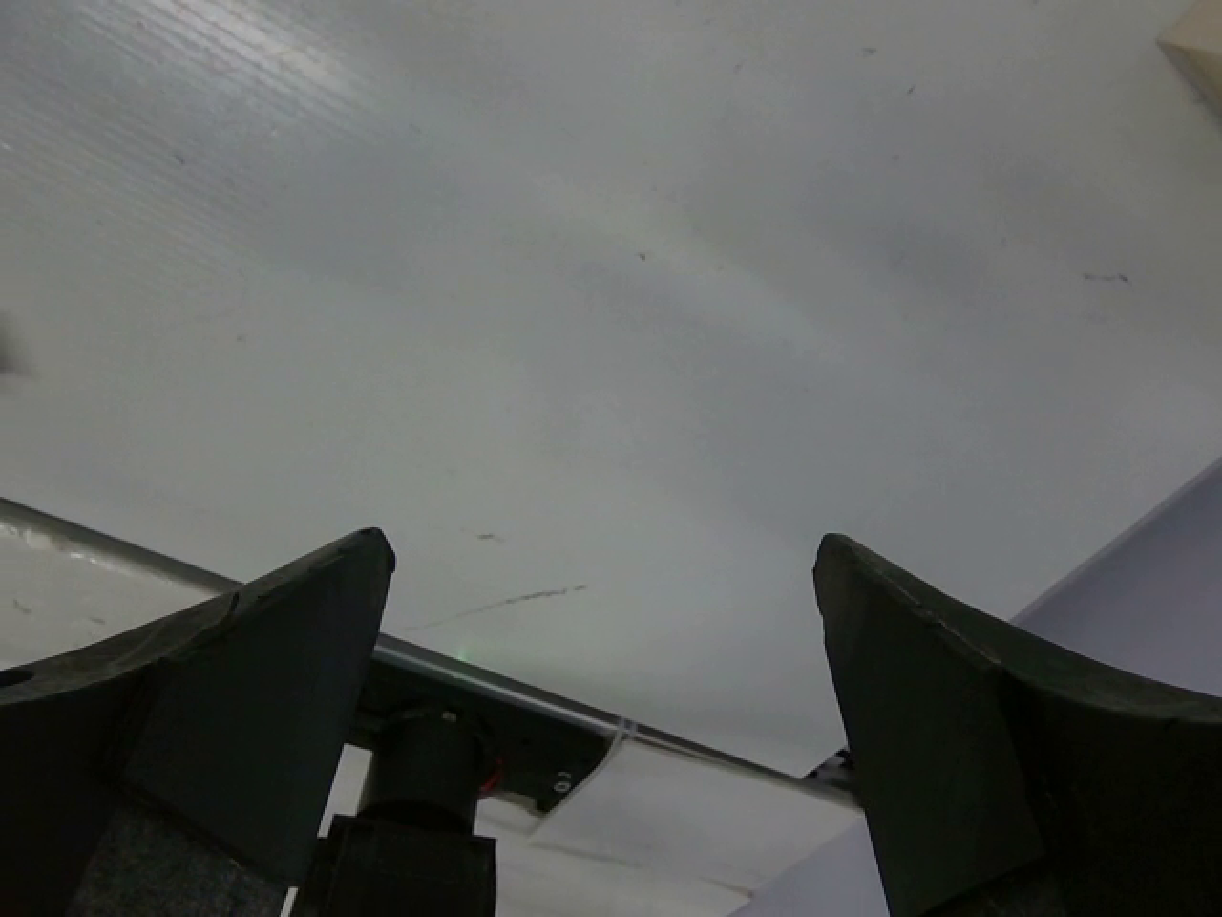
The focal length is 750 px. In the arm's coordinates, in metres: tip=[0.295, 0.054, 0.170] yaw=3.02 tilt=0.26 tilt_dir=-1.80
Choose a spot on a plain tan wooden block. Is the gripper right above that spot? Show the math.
Plain tan wooden block: at (1190, 42)
Where the gripper would land: (605, 254)
Offset right in the picture ≈ 0.182 m
Offset up in the picture ≈ 0.070 m
Picture right, in the arm's axes = (cos(yaw), sin(yaw)) = (cos(3.02), sin(3.02)) = (-0.993, 0.121)
Picture up, in the arm's axes = (-sin(yaw), cos(yaw)) = (-0.121, -0.993)
Move = offset right · picture right + offset up · picture up = 0.182 · (-0.993, 0.121) + 0.070 · (-0.121, -0.993) = (-0.189, -0.047) m
Target = tip + move = (0.295, 0.054) + (-0.189, -0.047) = (0.106, 0.007) m
Length of the move = √((-0.189)² + (-0.047)²) = 0.195 m
Lined up (within 0.02 m)? 0.195 ≥ 0.02, so no
